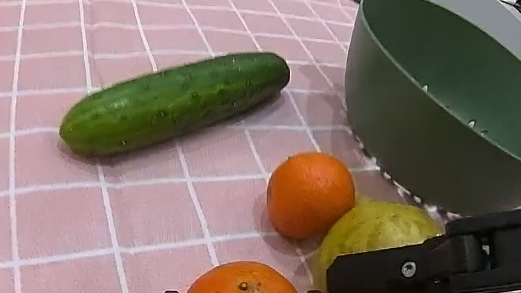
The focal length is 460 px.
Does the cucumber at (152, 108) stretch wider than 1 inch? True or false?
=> true
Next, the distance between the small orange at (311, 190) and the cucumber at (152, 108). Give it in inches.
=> ~3.6 inches
